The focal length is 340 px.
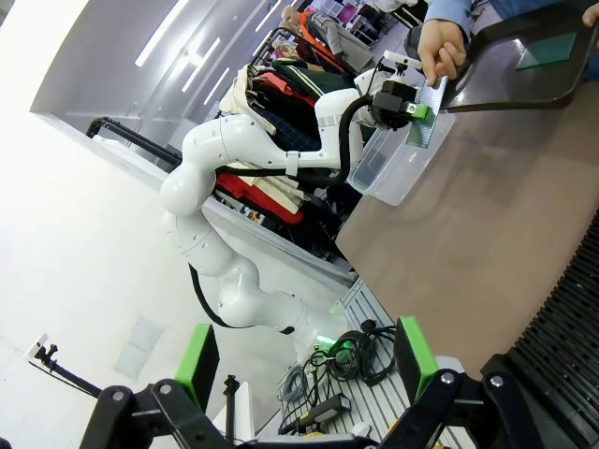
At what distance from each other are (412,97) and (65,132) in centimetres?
198.9

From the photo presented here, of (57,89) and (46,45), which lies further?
(57,89)

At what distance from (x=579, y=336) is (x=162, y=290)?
6.925ft

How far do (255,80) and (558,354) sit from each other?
77.75 inches

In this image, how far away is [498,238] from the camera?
0.494 m

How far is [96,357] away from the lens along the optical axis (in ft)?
6.737

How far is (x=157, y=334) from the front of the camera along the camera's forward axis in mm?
2083

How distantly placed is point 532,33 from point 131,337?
2542mm

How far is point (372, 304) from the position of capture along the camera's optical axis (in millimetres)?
951

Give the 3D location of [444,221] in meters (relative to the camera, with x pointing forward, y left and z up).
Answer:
(0.647, -0.293, 0.023)

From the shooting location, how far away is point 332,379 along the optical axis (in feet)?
2.929

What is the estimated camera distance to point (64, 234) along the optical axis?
69.78 inches

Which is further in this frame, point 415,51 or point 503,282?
point 415,51

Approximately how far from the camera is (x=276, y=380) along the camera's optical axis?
2250mm

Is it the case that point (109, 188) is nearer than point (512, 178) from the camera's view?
No

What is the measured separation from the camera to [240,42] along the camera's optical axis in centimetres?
621.7

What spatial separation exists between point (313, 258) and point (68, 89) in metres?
2.200

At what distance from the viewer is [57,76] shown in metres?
1.612

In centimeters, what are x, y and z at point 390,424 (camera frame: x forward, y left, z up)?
(64.4, -19.9, -42.3)

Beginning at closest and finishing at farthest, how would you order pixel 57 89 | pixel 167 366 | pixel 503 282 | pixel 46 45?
pixel 503 282, pixel 46 45, pixel 57 89, pixel 167 366

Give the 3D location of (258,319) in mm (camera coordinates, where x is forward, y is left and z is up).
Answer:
(885, 112, -235)

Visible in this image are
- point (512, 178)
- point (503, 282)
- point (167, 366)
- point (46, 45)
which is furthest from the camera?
point (167, 366)

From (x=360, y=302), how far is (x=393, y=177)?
416mm
